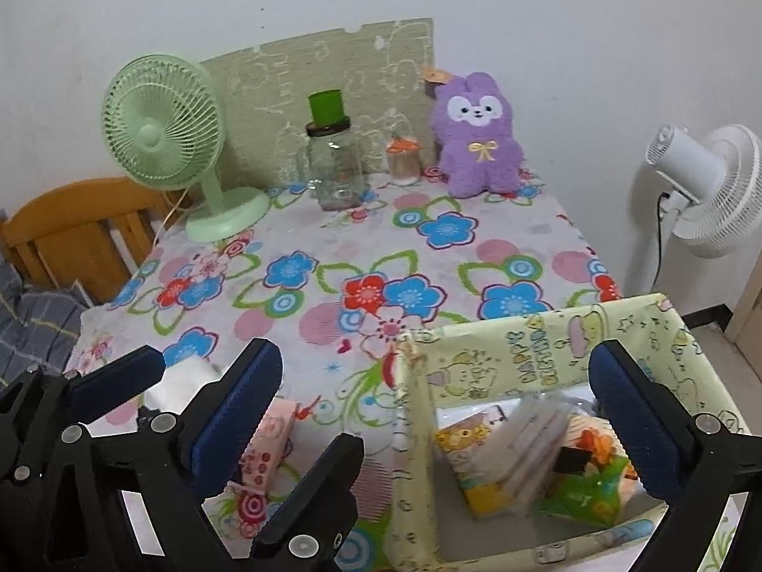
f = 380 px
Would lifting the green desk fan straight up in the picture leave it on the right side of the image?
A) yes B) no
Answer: B
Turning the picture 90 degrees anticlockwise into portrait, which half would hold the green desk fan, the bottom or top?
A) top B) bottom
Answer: B
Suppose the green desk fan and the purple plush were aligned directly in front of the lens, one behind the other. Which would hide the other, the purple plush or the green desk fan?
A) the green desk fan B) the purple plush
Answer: A
